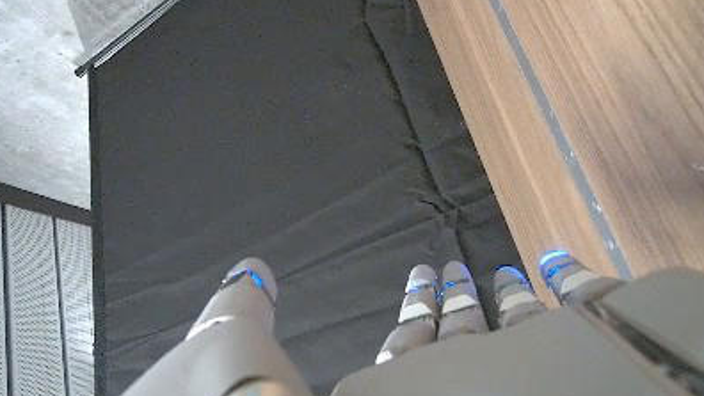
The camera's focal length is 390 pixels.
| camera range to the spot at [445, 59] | 0.56 m |
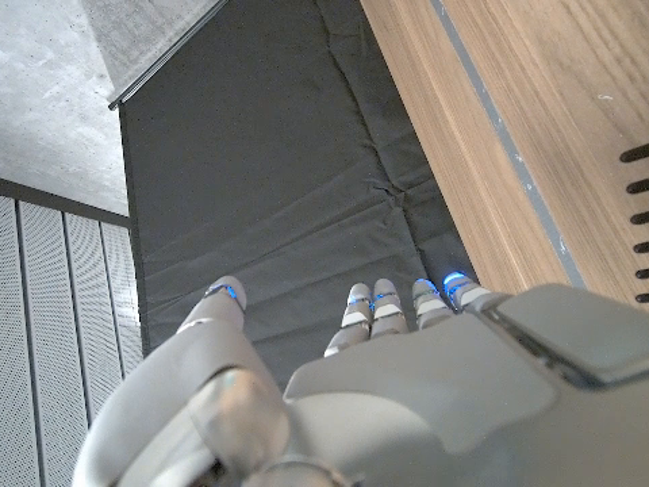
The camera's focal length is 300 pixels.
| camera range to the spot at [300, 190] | 0.73 m |
